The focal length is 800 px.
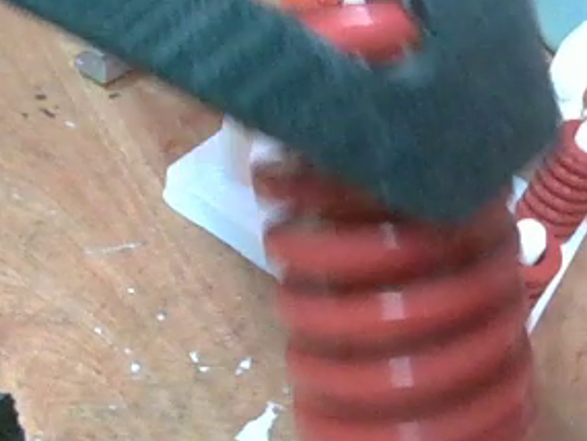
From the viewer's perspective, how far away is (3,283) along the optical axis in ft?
0.998

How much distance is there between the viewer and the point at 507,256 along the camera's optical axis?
0.081 m

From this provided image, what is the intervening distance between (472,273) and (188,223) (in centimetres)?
26.9

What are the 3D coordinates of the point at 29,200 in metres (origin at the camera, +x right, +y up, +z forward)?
(-0.104, 0.009, 0.333)

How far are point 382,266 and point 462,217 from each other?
1.1cm

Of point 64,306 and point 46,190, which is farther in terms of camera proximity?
point 46,190

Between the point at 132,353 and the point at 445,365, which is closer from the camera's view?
the point at 445,365

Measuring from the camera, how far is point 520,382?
84mm

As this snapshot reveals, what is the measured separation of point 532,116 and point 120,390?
0.240 metres

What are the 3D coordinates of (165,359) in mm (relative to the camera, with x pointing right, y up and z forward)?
(-44, -49, 296)

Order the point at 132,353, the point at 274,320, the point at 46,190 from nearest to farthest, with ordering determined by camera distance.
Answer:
the point at 132,353 < the point at 274,320 < the point at 46,190

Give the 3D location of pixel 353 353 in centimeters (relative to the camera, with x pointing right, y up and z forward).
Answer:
(0.6, -1.3, 8.2)

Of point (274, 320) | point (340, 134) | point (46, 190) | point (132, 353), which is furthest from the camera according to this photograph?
point (46, 190)

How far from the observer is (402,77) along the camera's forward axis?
6.5 cm

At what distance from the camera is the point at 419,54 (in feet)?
0.214

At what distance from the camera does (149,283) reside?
0.316 metres

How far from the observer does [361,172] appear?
0.219 ft

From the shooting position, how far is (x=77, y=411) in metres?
0.277

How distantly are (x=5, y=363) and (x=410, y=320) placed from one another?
0.768ft

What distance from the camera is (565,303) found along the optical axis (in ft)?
1.153

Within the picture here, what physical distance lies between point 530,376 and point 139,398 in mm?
216

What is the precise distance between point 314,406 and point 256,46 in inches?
1.67

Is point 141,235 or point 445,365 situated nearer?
point 445,365
